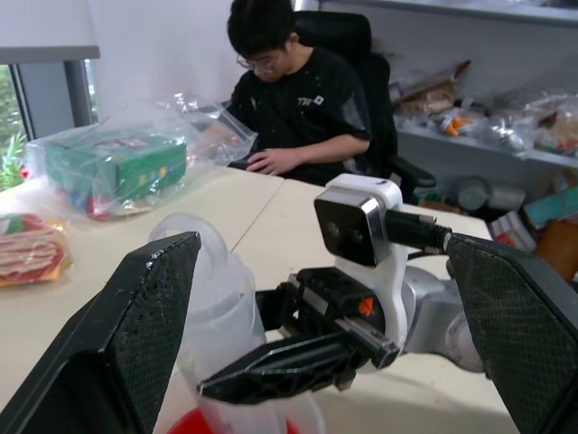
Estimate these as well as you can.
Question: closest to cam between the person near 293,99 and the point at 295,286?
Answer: The point at 295,286 is closer.

